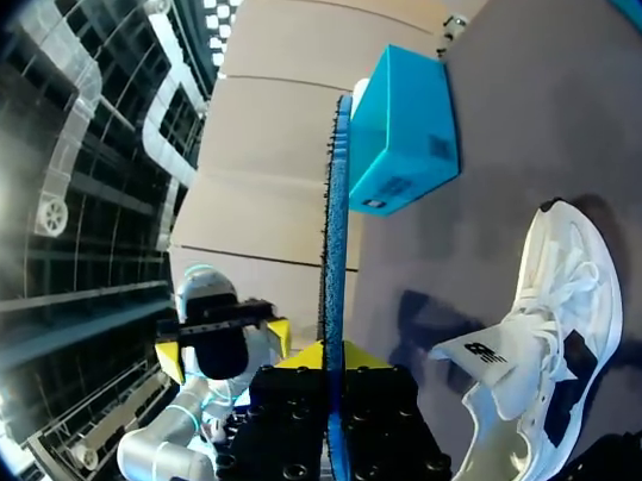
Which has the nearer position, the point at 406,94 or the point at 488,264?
the point at 488,264

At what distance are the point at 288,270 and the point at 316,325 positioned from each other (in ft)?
1.585

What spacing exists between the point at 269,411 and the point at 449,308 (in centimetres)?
37.5

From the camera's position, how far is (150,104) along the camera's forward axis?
3.669 meters

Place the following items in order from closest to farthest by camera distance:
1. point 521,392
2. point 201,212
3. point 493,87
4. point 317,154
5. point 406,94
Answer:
point 521,392 → point 493,87 → point 406,94 → point 201,212 → point 317,154

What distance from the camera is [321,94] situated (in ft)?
5.618

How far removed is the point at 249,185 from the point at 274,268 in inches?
25.62

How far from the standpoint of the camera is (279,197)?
1775 millimetres

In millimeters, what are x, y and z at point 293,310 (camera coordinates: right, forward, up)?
(-199, 1742, -497)

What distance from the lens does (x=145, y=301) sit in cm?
506.6

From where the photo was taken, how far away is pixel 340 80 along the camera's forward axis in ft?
5.523

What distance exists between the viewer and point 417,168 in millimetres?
395

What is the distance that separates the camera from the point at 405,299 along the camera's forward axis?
0.520 meters

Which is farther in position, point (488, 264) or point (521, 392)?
point (488, 264)

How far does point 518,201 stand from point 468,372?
0.254 m

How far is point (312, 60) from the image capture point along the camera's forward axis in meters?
1.614

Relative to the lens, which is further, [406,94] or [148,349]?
[148,349]

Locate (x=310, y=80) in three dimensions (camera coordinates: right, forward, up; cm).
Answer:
(-9.9, 166.8, 124.8)

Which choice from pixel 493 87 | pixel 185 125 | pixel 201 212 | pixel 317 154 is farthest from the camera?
pixel 185 125

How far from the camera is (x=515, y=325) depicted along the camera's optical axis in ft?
0.402

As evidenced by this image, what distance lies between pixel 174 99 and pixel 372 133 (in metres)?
5.741

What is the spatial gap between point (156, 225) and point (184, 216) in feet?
15.939

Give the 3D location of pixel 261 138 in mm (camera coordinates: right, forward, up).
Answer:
(-452, 1740, 765)
